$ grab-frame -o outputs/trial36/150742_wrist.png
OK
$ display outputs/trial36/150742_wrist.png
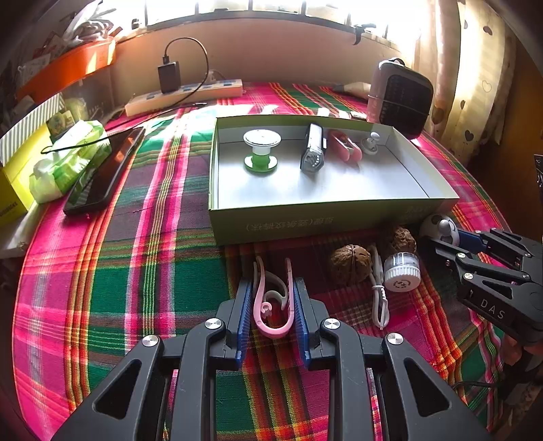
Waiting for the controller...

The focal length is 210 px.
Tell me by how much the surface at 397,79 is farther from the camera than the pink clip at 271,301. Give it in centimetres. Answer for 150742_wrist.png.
My estimate is 8.8 cm.
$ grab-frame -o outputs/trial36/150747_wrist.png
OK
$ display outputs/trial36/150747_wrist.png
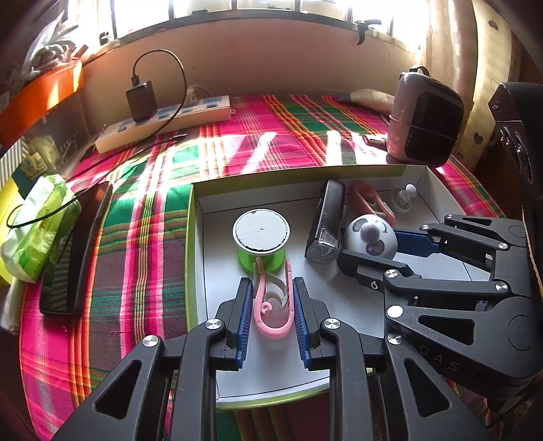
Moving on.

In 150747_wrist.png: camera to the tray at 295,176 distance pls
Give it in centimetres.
The camera is 16.1 cm from the tray at 295,176.
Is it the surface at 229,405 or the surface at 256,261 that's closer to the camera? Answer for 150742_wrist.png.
That would be the surface at 229,405.
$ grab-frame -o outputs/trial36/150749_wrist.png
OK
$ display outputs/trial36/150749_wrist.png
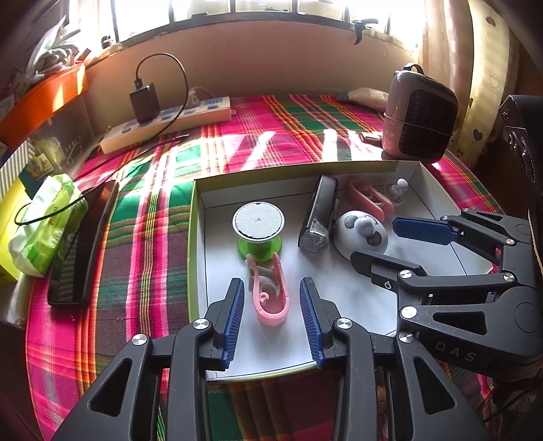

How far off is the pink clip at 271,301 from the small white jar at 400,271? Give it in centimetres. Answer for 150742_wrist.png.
That's roughly 8.4 cm.
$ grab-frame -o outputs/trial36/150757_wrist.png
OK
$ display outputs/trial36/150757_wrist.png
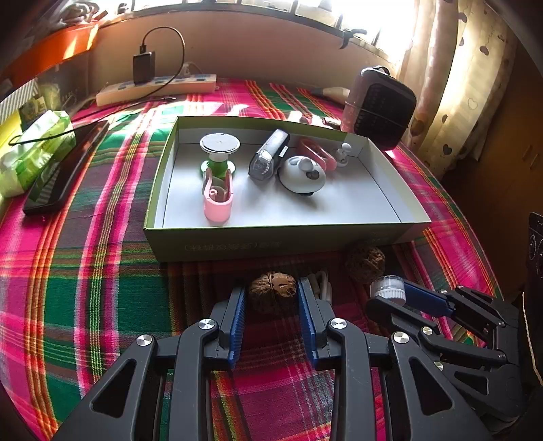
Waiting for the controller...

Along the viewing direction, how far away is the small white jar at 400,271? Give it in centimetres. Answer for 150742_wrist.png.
Its depth is about 11.3 cm.
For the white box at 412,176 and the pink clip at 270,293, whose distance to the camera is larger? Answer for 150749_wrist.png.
The white box is further.
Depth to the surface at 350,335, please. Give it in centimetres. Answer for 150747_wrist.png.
Maybe 6.8 cm.
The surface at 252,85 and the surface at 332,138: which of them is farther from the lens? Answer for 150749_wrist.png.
The surface at 252,85, I'd say.
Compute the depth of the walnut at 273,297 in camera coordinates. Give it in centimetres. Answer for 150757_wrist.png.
It's 10.3 cm away.
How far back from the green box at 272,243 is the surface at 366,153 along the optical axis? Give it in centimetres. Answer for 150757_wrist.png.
The surface at 366,153 sits 12.0 cm further back.
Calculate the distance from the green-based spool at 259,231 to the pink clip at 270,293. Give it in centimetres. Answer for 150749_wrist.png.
I get 3.9 cm.
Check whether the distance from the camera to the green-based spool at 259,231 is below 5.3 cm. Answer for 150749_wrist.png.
no
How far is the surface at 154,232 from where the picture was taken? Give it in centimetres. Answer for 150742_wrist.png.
Around 14.7 cm.
